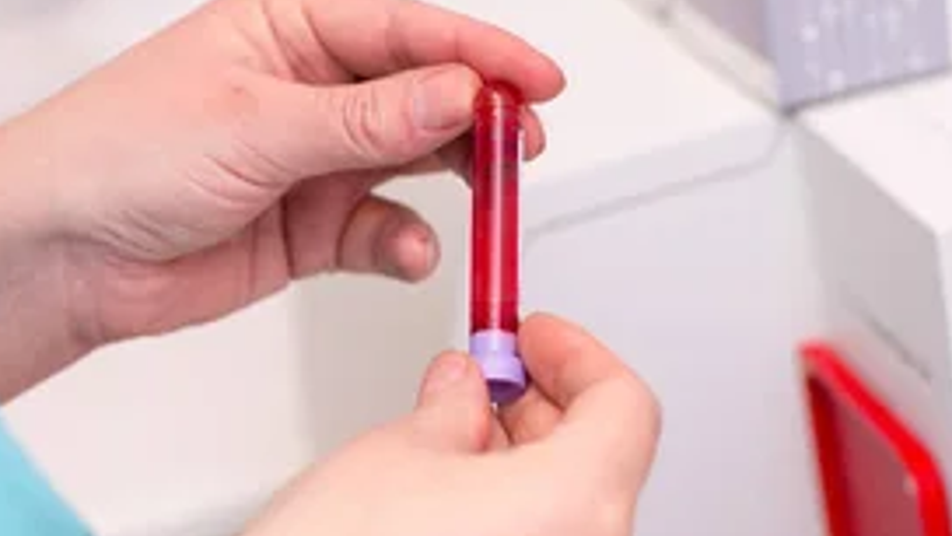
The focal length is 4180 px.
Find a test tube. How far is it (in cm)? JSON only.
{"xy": [495, 243], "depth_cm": 101.8}
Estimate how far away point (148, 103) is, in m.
1.096
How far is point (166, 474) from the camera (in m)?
1.438
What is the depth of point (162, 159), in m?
1.092
